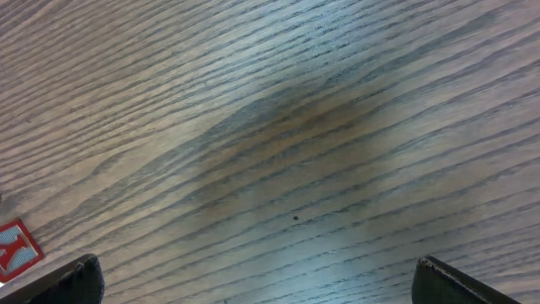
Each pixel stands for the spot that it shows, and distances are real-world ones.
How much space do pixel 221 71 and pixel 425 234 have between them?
128 millimetres

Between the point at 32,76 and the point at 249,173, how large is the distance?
0.432ft

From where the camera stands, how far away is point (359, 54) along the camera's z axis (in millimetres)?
149

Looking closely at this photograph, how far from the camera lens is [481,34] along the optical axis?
0.142 metres

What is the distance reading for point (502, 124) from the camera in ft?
0.482

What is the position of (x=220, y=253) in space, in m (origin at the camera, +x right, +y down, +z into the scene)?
(-0.028, 0.056, 0.176)

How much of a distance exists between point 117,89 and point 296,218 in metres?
0.116

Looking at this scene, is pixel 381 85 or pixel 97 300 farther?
pixel 381 85

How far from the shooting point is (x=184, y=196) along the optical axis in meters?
0.172

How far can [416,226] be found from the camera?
0.160 meters

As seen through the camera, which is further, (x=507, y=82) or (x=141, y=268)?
(x=141, y=268)

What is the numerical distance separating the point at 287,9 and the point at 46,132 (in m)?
0.148

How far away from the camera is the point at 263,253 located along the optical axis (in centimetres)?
17.3

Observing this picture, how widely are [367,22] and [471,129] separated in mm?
68

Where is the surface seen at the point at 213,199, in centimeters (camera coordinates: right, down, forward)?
(-3.0, 2.5, 17.0)

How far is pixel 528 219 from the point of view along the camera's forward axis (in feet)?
0.503

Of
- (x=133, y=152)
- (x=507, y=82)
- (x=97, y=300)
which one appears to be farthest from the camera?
(x=133, y=152)

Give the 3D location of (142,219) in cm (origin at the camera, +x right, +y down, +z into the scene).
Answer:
(-7.3, 3.8, 17.8)

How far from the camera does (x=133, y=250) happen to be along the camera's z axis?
0.183 meters

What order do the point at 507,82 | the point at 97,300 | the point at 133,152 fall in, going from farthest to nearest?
the point at 133,152 → the point at 507,82 → the point at 97,300

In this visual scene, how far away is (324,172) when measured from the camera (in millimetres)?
161

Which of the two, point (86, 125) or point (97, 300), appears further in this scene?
point (86, 125)
